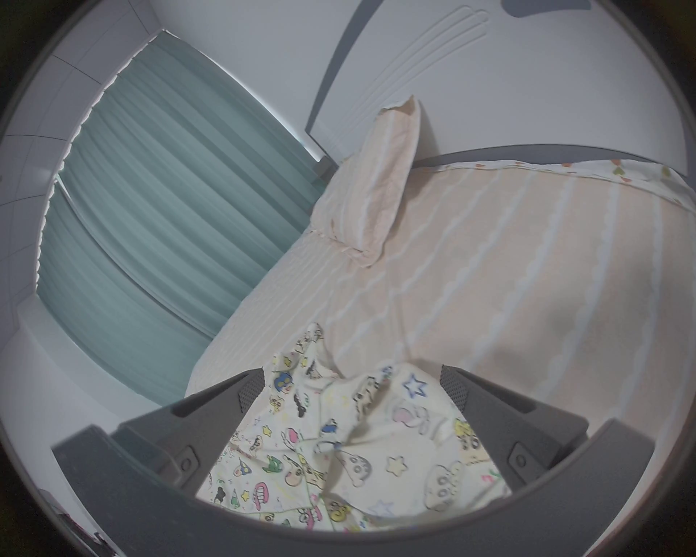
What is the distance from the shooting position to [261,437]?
26.9cm

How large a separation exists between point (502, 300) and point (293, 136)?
5.389ft

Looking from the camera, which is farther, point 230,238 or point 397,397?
point 230,238

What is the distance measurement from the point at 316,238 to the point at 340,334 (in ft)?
1.890

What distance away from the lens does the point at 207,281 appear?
131.1 centimetres

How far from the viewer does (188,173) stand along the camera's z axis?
995mm

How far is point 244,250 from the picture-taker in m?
1.352

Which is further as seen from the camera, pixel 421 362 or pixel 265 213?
pixel 265 213

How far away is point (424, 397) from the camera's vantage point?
0.152 metres

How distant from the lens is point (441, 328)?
8.24 inches

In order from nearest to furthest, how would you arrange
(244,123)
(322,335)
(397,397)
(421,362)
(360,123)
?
(397,397), (421,362), (322,335), (360,123), (244,123)

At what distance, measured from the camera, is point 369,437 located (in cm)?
16.7

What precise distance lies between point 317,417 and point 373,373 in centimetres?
10.6

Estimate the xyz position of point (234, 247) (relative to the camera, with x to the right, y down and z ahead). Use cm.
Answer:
(-88.0, -24.0, 131.6)

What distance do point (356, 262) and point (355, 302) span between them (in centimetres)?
11.7

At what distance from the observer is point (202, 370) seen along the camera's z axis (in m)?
0.940

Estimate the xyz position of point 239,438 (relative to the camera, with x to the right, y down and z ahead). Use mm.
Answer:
(-239, 352, 297)

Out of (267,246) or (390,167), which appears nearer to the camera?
(390,167)

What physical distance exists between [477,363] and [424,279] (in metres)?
0.148

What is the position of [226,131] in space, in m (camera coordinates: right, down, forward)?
(-0.895, -1.081, 1.004)

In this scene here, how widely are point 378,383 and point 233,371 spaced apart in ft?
2.050

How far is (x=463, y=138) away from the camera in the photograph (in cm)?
33.3

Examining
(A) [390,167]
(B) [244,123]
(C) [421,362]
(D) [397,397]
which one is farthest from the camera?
(B) [244,123]
